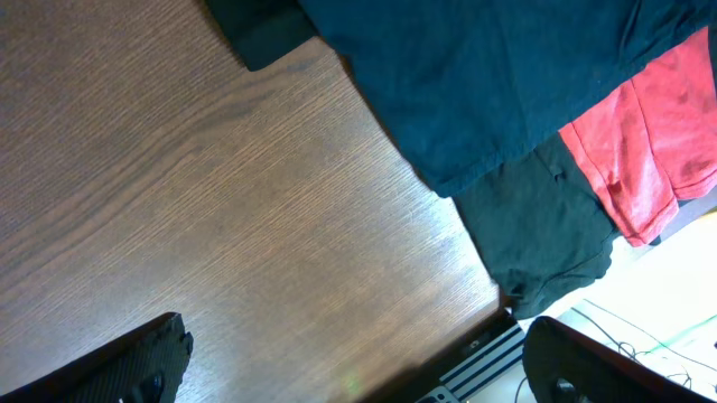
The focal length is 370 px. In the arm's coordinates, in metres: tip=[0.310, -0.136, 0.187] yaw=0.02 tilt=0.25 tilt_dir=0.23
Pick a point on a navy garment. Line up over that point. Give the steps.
Navy garment: pixel (482, 72)
Going straight down, the gripper lands at: (293, 152)
Offset right in the picture: about 0.135 m
Offset up in the picture: about 0.057 m
Picture right, in the arm's axes = (cos(yaw), sin(yaw)) = (cos(0.02), sin(0.02)) = (1.000, 0.020)
Picture up, in the arm's axes = (-sin(yaw), cos(yaw)) = (-0.020, 1.000)
Move = offset right * picture right + offset up * picture up = 0.135 * (1.000, 0.020) + 0.057 * (-0.020, 1.000) = (0.134, 0.060) m
Goal = tip + move = (0.310, -0.136) + (0.134, 0.060) = (0.444, -0.076) m
Distance to move = sqrt(0.134^2 + 0.060^2) = 0.147 m
Already lined up (within 0.02 m)? 0.147 >= 0.02, so no
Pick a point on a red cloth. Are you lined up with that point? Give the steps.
Red cloth: pixel (641, 140)
Going straight down, the gripper lands at: (293, 152)
Offset right in the picture: about 0.299 m
Offset up in the picture: about 0.001 m
Picture right, in the arm's axes = (cos(yaw), sin(yaw)) = (cos(0.02), sin(0.02)) = (1.000, 0.020)
Picture up, in the arm's axes = (-sin(yaw), cos(yaw)) = (-0.020, 1.000)
Move = offset right * picture right + offset up * picture up = 0.299 * (1.000, 0.020) + 0.001 * (-0.020, 1.000) = (0.299, 0.007) m
Goal = tip + move = (0.310, -0.136) + (0.299, 0.007) = (0.609, -0.129) m
Distance to move = sqrt(0.299^2 + 0.007^2) = 0.299 m
Lined up (within 0.02 m)? 0.299 >= 0.02, so no
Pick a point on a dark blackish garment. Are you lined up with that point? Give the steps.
Dark blackish garment: pixel (543, 233)
Going straight down, the gripper lands at: (293, 152)
Offset right in the picture: about 0.227 m
Offset up in the picture: about -0.087 m
Picture right, in the arm's axes = (cos(yaw), sin(yaw)) = (cos(0.02), sin(0.02)) = (1.000, 0.020)
Picture up, in the arm's axes = (-sin(yaw), cos(yaw)) = (-0.020, 1.000)
Move = offset right * picture right + offset up * picture up = 0.227 * (1.000, 0.020) + (-0.087) * (-0.020, 1.000) = (0.229, -0.082) m
Goal = tip + move = (0.310, -0.136) + (0.229, -0.082) = (0.539, -0.218) m
Distance to move = sqrt(0.229^2 + (-0.082)^2) = 0.243 m
Lined up (within 0.02 m)? 0.243 >= 0.02, so no
